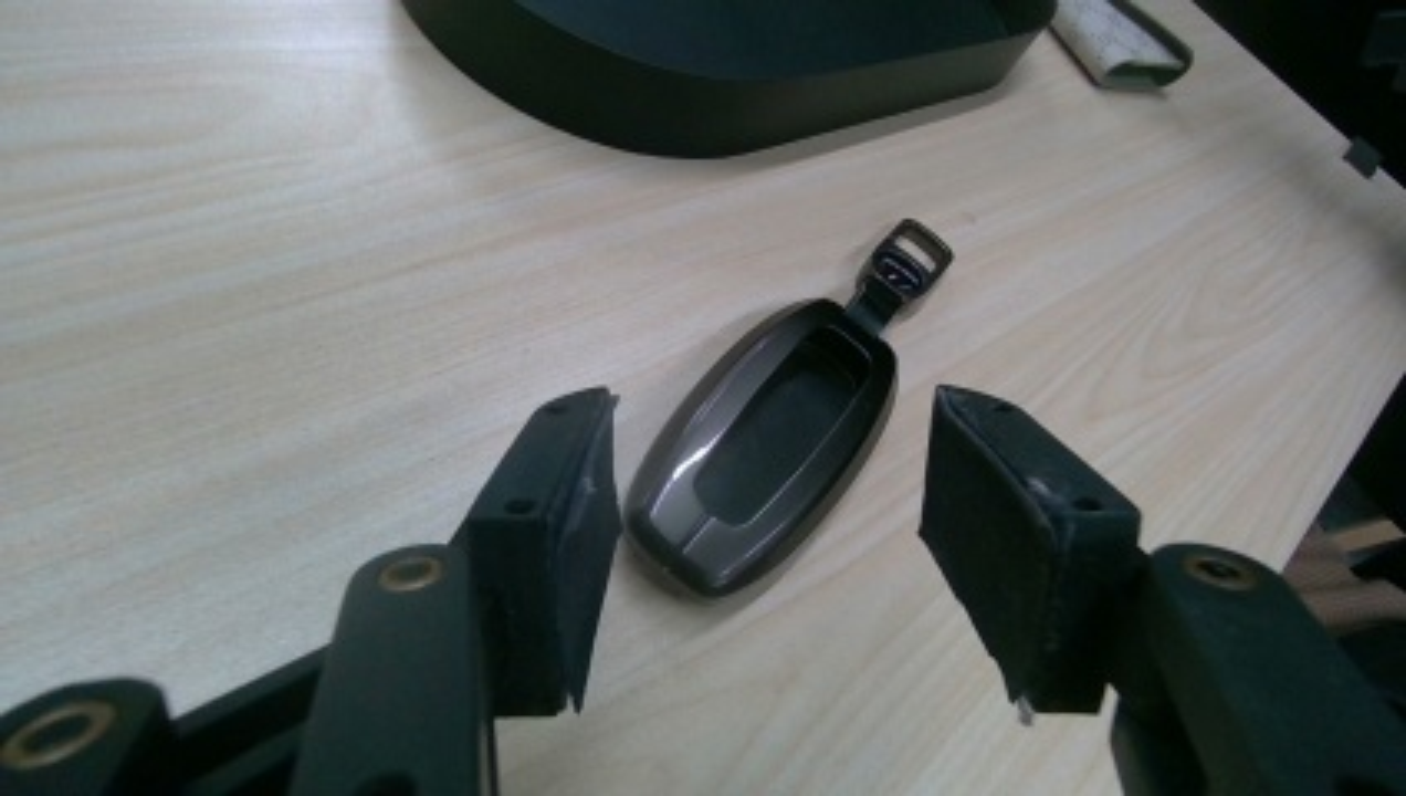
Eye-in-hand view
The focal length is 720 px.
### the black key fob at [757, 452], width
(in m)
0.04 metres

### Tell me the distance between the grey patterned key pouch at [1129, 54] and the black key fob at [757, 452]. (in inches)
13 inches

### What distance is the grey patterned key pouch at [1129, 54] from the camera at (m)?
0.35 metres

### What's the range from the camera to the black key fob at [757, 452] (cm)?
16 centimetres

